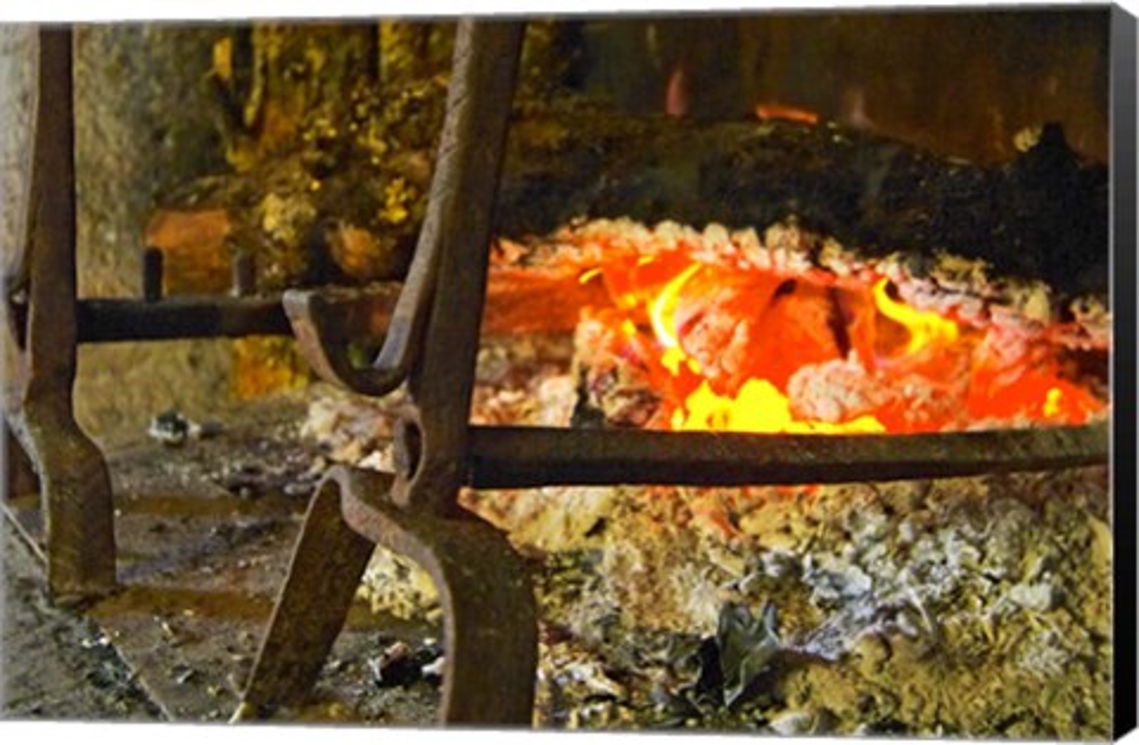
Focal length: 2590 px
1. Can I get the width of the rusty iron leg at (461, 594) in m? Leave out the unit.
0.12
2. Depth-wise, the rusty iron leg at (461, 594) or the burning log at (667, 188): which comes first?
rusty iron leg
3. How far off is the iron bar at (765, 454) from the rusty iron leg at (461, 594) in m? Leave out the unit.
0.23
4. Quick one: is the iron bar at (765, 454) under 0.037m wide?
yes
